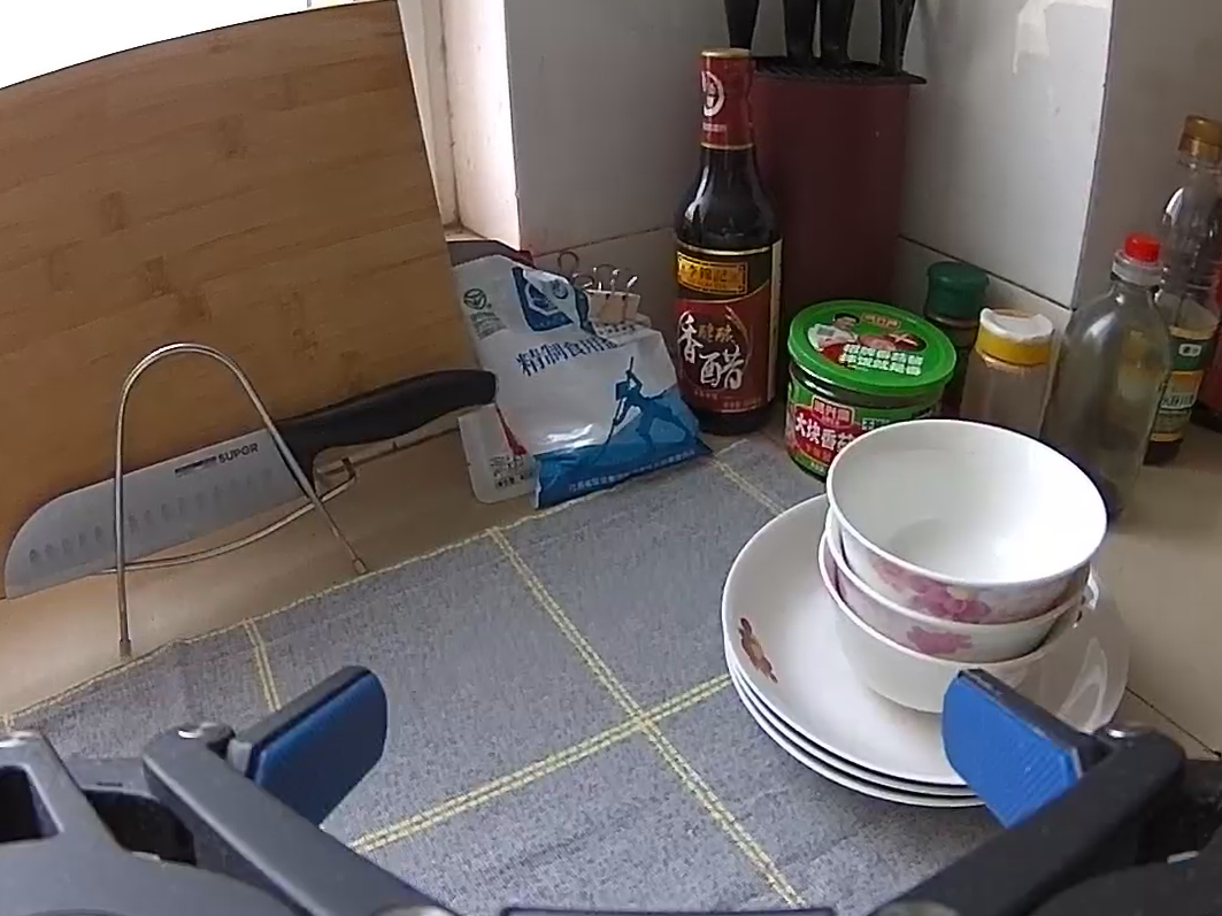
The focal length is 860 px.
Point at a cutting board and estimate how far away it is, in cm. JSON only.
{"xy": [230, 191], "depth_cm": 39.0}
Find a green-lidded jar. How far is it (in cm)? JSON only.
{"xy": [869, 368], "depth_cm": 47.9}
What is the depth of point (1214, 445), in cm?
54.8
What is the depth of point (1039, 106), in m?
0.454
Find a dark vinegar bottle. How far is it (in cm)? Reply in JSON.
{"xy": [729, 248], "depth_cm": 49.4}
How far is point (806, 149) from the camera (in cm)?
50.1
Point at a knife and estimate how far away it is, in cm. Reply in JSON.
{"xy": [199, 492], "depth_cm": 39.7}
